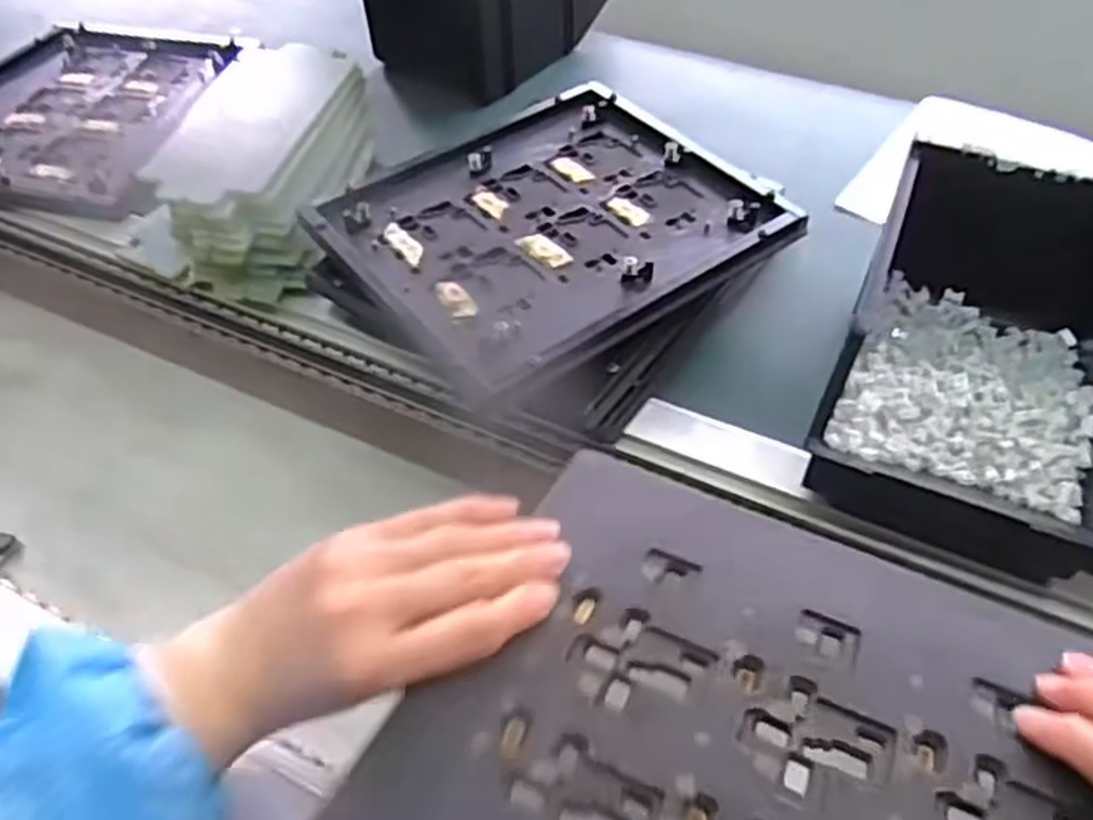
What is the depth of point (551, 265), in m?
0.591
